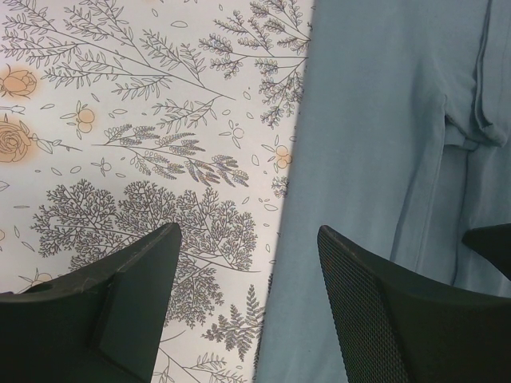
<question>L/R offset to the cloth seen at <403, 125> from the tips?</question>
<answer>13.4 centimeters to the right</answer>
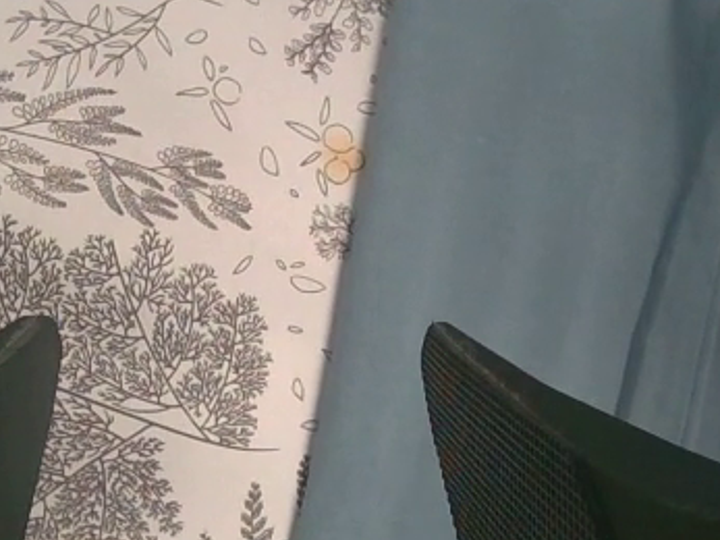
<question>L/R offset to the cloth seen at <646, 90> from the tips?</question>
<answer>13.6 centimeters to the right</answer>
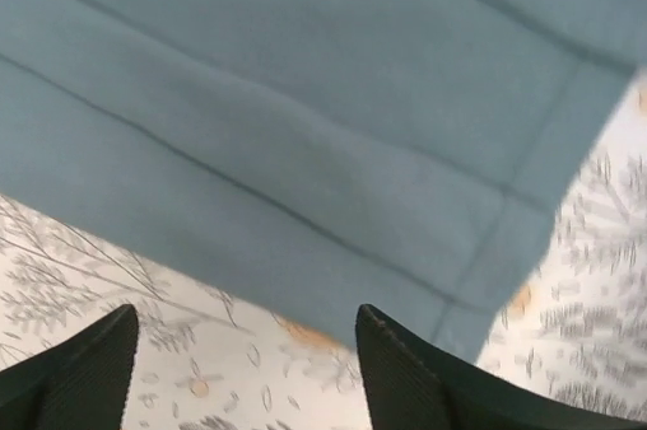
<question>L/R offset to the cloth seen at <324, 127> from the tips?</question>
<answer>3.3 centimeters to the right</answer>
